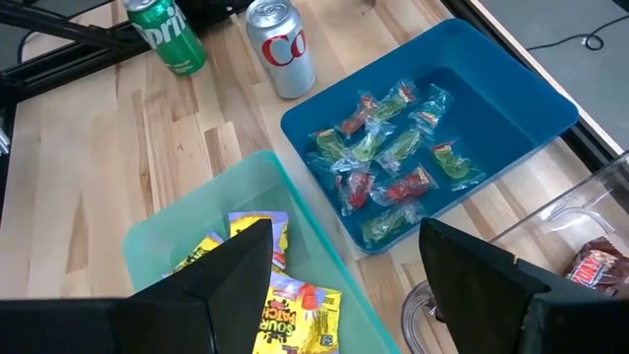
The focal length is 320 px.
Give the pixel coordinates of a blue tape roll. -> I can't tell, because I don't see any blue tape roll.
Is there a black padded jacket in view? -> Nope.
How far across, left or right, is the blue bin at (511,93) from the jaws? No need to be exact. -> Right by 209mm.
